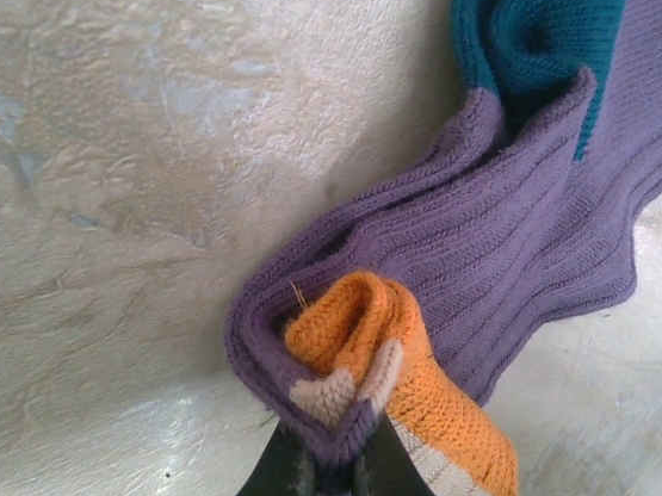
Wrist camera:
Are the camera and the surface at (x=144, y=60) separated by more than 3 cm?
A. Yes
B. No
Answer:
A. Yes
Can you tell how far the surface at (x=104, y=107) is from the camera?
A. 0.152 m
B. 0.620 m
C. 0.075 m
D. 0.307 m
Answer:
C. 0.075 m
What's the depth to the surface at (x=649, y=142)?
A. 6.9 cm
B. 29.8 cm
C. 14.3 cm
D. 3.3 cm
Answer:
C. 14.3 cm
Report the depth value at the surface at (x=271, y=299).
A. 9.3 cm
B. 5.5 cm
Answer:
A. 9.3 cm
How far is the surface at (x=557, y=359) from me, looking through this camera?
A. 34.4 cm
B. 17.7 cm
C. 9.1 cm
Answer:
B. 17.7 cm
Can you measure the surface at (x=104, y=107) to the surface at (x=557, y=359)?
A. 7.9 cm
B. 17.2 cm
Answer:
B. 17.2 cm
